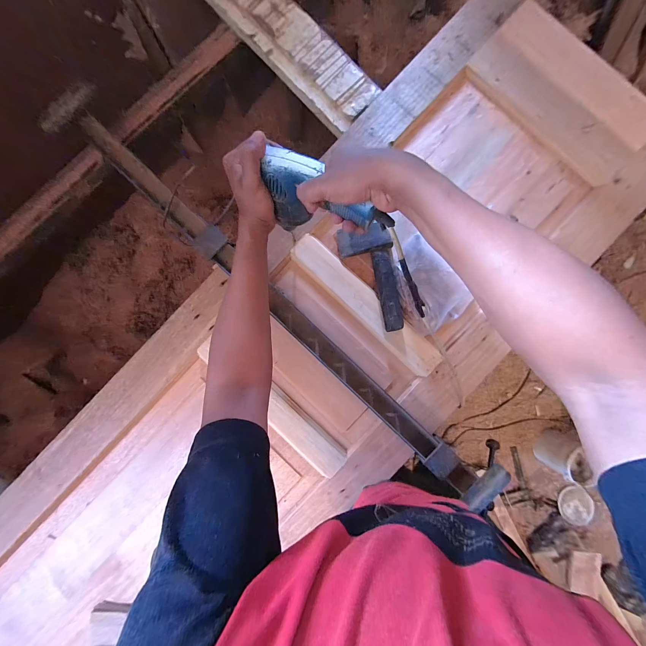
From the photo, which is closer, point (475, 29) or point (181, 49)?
point (475, 29)

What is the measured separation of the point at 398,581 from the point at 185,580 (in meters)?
0.153

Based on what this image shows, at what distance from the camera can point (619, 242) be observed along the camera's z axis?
5.146 ft

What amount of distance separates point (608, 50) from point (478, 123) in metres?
0.988

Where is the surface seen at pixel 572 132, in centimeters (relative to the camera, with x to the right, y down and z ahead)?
(58.0, -44.4, 63.3)

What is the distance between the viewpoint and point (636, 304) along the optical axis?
1610mm

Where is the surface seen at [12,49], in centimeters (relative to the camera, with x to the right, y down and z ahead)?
(-73.3, -64.7, 64.3)

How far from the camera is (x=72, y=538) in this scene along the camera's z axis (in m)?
0.631

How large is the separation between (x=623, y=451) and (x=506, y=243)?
0.498 ft

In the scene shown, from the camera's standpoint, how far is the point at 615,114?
634mm

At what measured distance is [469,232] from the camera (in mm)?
216

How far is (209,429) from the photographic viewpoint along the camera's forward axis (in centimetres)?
28.2

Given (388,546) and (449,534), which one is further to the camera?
(449,534)

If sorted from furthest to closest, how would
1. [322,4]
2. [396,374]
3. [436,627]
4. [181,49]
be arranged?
[322,4]
[181,49]
[396,374]
[436,627]

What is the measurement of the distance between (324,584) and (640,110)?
42.67 inches

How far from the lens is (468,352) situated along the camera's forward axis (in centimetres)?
59.9

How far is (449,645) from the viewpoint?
0.516 ft

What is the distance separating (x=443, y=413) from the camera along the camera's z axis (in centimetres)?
60.6

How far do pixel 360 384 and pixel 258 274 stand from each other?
354 millimetres

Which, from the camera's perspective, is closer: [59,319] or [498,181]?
[498,181]

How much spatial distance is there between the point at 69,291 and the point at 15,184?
0.623 meters

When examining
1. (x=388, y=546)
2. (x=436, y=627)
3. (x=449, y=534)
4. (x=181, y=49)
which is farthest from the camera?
(x=181, y=49)

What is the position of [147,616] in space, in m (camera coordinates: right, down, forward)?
(-0.107, 0.179, 0.166)
